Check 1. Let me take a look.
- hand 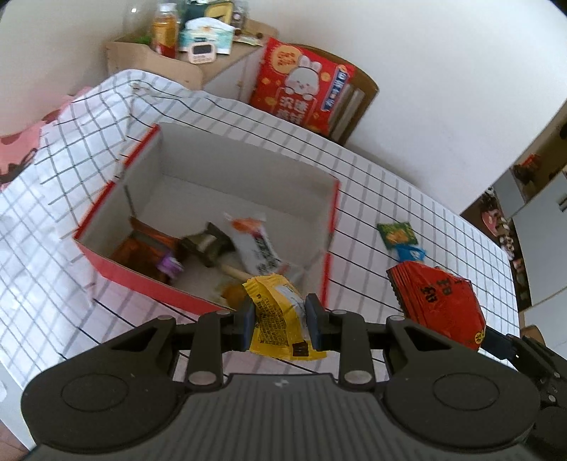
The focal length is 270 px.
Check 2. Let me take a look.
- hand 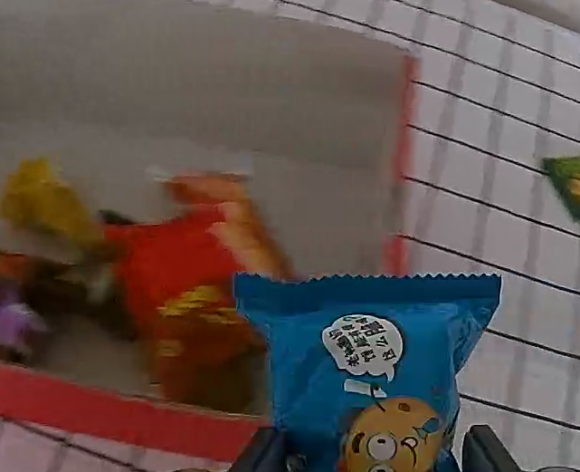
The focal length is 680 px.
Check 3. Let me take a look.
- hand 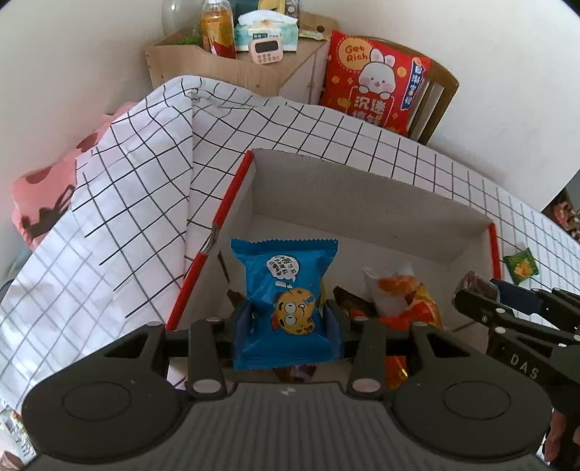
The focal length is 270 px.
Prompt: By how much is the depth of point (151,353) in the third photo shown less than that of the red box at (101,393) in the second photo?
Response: 6.7 in

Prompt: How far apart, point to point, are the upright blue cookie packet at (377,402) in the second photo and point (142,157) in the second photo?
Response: around 12.4 in

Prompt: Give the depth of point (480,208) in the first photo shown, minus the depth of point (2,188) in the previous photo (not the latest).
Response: 64.0 in

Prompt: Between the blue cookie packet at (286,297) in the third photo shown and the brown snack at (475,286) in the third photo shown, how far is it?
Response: around 6.0 in

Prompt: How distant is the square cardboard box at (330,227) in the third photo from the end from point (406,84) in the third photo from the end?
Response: around 37.5 in

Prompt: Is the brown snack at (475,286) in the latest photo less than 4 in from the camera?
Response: nope

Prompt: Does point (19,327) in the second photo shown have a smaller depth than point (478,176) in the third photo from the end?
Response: yep

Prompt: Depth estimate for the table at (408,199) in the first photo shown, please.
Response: around 21.5 in

